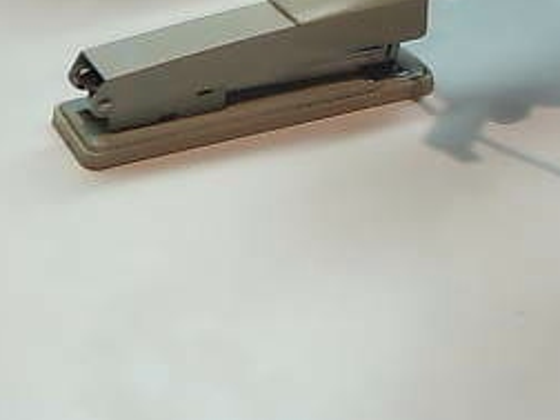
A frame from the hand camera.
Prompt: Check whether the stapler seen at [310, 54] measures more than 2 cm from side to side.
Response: Yes.

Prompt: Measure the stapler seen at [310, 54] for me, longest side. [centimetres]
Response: 14.6 cm.

